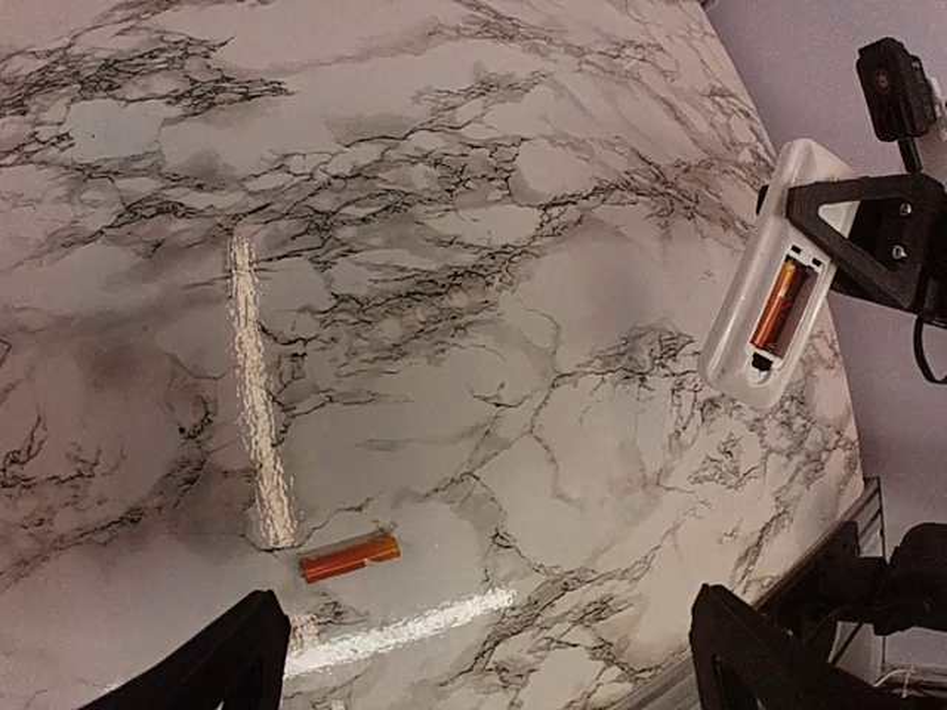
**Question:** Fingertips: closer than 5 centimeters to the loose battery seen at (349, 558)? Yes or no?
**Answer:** No.

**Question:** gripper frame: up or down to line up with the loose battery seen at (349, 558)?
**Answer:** Down.

